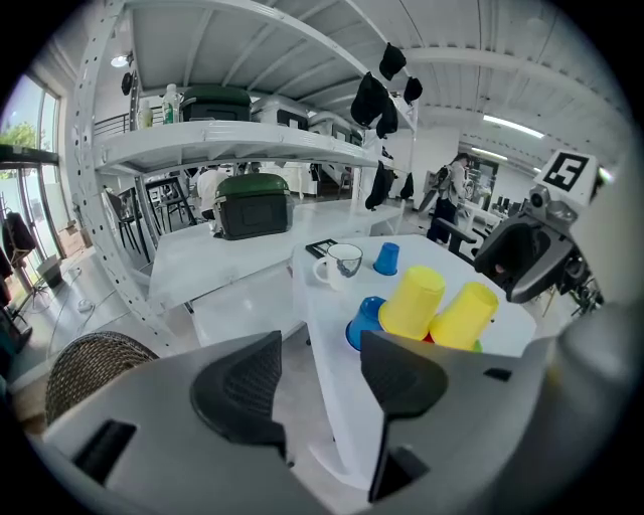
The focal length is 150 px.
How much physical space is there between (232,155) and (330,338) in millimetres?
993

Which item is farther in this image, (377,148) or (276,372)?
(377,148)

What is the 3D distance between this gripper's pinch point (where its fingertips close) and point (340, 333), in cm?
16.7

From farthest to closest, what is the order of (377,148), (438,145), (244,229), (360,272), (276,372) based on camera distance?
(438,145) → (377,148) → (244,229) → (360,272) → (276,372)

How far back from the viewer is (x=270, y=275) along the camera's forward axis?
1144 mm

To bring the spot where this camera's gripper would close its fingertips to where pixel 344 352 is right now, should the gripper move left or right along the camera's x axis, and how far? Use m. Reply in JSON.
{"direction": "right", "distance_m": 0.030}

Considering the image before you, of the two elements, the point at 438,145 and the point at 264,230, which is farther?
the point at 438,145

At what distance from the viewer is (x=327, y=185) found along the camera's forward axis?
12.879 ft

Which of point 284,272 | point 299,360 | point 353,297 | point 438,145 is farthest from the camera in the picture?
point 438,145

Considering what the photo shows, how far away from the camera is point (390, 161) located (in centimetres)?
88.5

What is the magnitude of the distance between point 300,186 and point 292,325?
11.176ft

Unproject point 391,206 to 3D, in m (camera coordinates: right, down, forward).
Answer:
(0.794, -0.572, 1.564)

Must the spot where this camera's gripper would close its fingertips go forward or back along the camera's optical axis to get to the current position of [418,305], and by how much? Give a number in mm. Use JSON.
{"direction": "forward", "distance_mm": 30}

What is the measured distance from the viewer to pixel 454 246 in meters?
0.626

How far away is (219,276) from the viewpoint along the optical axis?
1.262ft

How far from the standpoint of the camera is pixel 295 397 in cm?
58.0

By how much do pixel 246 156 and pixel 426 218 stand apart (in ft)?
14.956

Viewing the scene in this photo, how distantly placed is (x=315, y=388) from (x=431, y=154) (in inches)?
216.64

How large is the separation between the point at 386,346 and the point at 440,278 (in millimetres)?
133

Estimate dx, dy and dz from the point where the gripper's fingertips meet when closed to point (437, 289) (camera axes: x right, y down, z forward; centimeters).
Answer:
(11.2, -2.1, 2.3)

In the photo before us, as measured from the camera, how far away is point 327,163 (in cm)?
127.0

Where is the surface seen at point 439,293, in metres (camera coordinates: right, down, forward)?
(0.122, 0.037, 0.132)

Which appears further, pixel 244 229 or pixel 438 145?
pixel 438 145

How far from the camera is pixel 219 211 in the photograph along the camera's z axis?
0.497 meters

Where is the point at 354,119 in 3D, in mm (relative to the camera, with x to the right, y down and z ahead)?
(156, -645, 551)

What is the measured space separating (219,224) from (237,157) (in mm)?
497

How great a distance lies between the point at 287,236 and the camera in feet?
1.994
